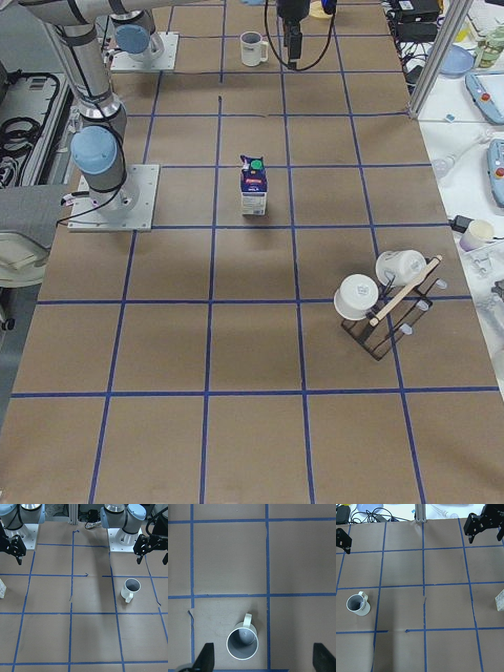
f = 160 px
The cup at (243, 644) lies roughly 371 mm from the fingertips.
